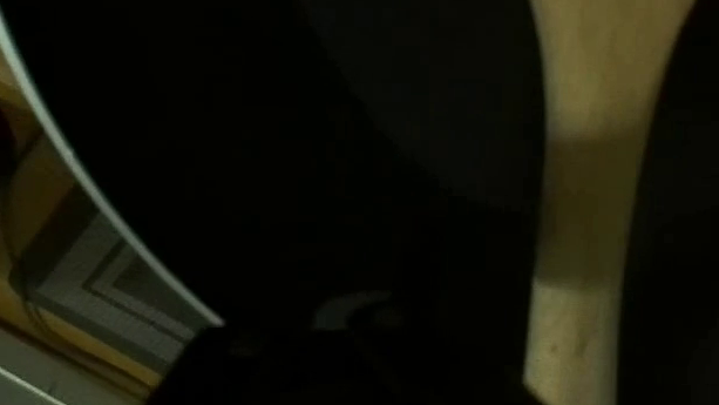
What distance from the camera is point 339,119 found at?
0.197 metres

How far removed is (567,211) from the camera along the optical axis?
16.3 centimetres

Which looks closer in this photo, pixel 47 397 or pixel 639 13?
pixel 639 13

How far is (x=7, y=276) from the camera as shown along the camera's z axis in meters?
1.488

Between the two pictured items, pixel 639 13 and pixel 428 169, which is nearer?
pixel 639 13

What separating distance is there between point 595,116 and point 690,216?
0.222ft

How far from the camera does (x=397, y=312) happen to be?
0.405ft

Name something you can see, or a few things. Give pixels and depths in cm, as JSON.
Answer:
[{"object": "spoon", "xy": [595, 99], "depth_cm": 15.4}]

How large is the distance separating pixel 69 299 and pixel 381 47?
138.0 cm

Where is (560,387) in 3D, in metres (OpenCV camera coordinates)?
(0.039, 0.036, 0.167)

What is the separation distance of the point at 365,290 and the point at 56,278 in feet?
4.429

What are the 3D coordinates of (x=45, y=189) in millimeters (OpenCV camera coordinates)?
(-478, -22, 1387)

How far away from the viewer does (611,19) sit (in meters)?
0.147

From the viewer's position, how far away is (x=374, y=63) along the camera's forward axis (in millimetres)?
194

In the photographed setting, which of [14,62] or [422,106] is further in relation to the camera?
[422,106]

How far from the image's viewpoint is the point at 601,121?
15.6 centimetres

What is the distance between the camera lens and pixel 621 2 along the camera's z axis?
146 millimetres

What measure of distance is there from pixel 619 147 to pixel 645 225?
0.192 ft
